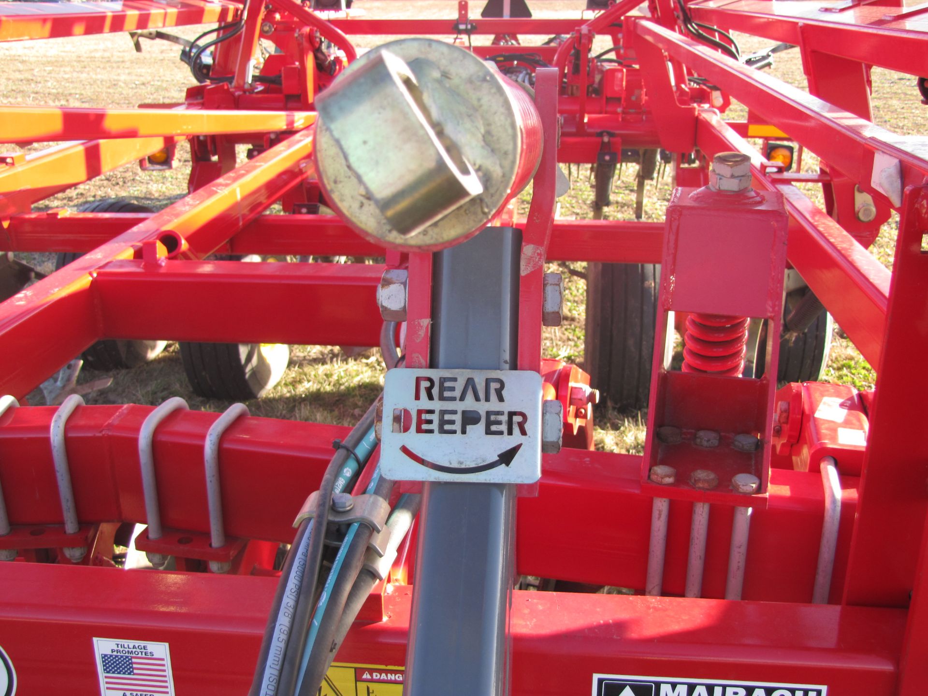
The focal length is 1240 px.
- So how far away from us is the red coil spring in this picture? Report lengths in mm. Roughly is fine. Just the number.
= 1459
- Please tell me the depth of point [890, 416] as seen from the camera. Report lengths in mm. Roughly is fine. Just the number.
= 1106
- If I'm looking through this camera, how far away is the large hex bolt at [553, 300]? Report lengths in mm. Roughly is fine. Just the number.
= 1061
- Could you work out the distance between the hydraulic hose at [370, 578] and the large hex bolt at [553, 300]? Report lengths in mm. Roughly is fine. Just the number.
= 285
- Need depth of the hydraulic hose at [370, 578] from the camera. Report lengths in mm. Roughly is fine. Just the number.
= 1067
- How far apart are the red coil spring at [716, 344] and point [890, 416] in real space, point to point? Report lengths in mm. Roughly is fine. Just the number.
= 368
